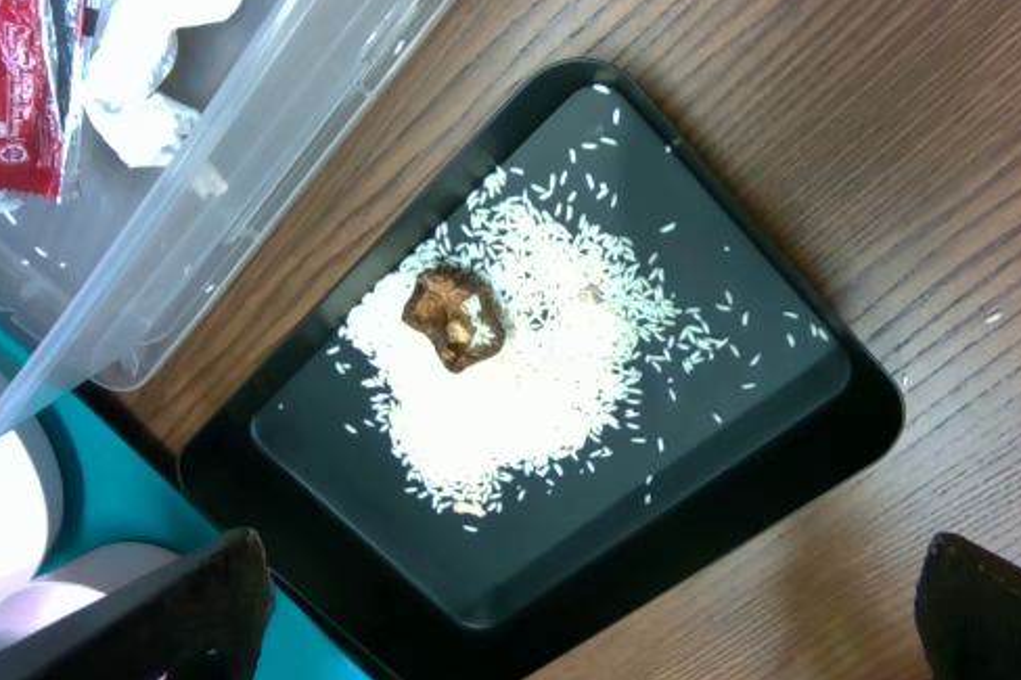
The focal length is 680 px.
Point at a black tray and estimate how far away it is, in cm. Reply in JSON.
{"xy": [459, 605], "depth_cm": 36.1}
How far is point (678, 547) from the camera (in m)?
0.306
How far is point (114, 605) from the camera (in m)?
0.069
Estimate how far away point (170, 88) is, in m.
0.270
